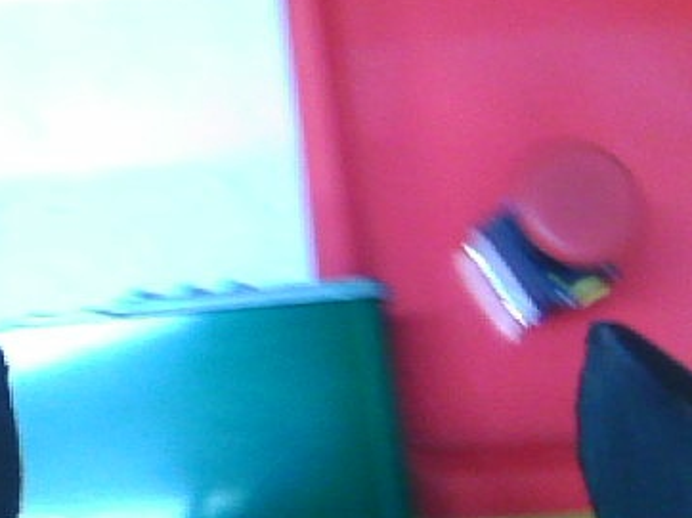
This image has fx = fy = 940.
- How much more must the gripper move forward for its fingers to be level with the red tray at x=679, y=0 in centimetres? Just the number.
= 29.0
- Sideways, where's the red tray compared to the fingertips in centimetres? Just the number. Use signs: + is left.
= -15.6
